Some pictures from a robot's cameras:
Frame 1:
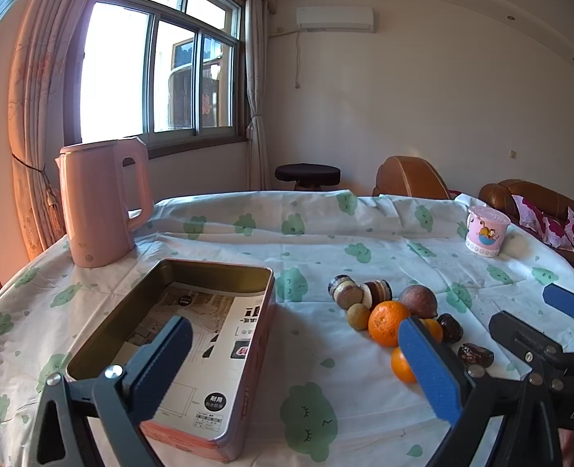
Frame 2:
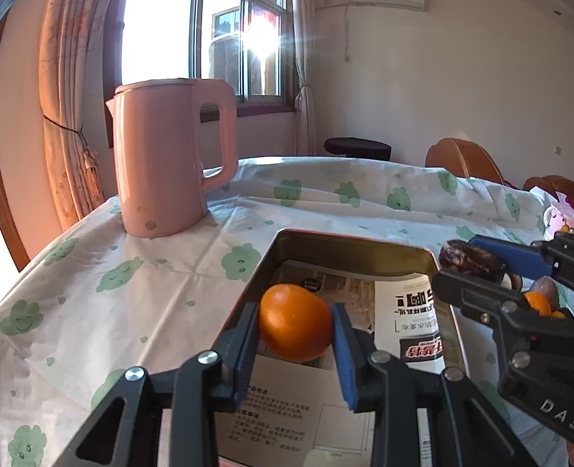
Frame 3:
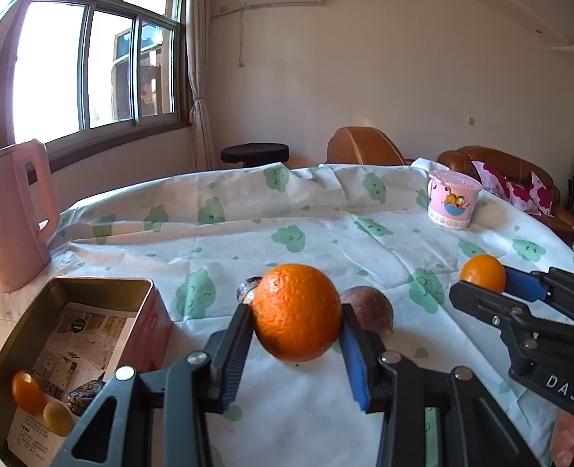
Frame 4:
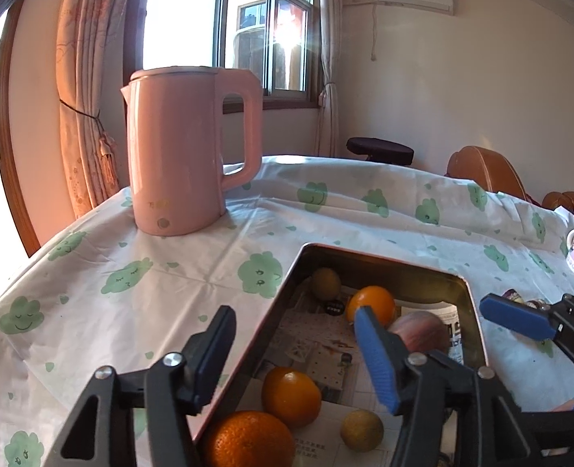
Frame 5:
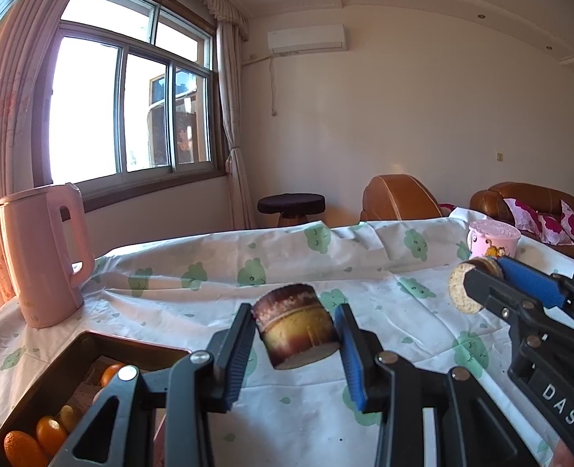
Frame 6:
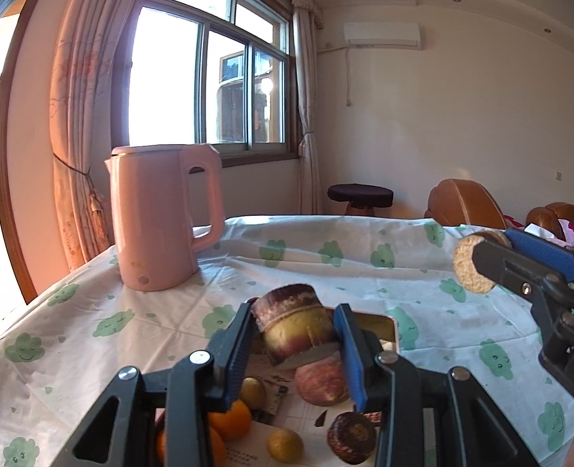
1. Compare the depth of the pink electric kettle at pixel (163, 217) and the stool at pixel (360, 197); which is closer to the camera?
pink electric kettle
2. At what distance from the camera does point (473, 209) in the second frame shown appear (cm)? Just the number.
36.7
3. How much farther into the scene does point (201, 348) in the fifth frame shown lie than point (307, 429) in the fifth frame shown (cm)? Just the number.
9.5
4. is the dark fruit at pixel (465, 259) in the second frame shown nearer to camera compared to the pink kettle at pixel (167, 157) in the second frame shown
yes
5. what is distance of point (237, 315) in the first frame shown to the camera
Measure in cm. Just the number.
26.4
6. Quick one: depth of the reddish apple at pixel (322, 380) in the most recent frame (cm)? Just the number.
15.4
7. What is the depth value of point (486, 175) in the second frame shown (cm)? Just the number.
101.6
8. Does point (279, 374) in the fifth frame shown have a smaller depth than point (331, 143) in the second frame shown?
yes
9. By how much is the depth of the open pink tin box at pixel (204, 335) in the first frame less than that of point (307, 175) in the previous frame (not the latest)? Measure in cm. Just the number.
224.0
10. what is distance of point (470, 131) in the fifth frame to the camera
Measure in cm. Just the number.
192.2
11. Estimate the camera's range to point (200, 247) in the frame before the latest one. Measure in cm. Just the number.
39.9
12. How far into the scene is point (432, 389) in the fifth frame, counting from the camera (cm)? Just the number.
5.9
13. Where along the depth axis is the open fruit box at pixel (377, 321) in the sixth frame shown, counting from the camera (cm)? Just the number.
21.8
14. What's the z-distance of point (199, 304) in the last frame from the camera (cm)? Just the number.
30.5
